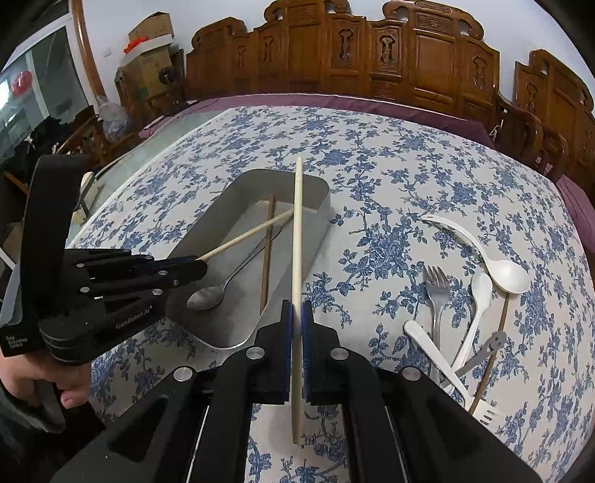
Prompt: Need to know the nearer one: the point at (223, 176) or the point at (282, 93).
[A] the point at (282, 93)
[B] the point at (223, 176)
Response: B

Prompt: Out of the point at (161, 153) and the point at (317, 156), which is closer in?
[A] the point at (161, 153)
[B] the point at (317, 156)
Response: B

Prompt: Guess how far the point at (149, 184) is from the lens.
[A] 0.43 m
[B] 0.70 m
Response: A

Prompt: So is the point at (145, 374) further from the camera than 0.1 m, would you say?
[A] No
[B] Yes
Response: B

